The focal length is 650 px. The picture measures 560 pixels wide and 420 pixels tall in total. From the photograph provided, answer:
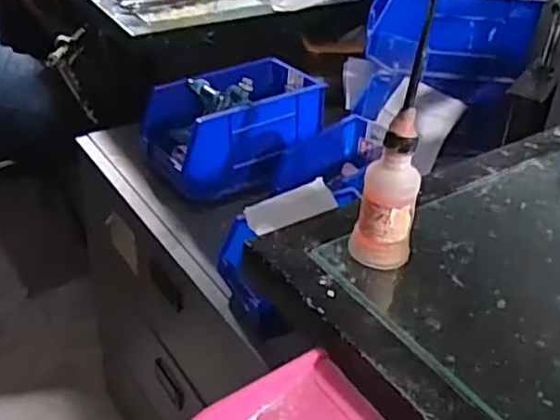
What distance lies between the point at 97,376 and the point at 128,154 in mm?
573

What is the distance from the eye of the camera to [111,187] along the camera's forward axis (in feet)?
2.73

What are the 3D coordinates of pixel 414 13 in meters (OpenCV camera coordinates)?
(0.179, -0.262, 0.871)

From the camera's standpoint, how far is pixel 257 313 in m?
0.64

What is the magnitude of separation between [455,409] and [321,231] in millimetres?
174

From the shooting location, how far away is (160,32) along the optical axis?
0.85 metres

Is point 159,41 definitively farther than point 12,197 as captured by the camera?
No

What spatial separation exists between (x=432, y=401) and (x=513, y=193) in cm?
24.9

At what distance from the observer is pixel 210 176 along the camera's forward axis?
2.629ft

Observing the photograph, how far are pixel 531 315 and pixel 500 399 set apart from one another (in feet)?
0.27

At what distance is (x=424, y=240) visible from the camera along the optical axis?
1.622ft

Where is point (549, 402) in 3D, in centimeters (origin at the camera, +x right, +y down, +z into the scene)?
(15.6, 11.2, 38.1)

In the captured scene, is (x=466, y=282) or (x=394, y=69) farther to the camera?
(x=394, y=69)

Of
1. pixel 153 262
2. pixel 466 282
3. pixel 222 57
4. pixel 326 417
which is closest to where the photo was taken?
pixel 326 417

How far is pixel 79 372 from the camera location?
1286 millimetres

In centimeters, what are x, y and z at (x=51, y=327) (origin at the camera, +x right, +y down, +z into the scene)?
(-47.6, 24.5, 133.7)

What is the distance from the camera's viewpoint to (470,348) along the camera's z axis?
0.41 m

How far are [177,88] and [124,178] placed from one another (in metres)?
0.14

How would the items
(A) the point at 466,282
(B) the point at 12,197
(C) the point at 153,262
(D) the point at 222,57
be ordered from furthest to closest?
1. (B) the point at 12,197
2. (D) the point at 222,57
3. (C) the point at 153,262
4. (A) the point at 466,282

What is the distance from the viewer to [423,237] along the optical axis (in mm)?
497

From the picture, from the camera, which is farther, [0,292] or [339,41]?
[0,292]

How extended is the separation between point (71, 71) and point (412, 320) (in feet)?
2.57

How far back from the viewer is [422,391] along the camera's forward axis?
380mm
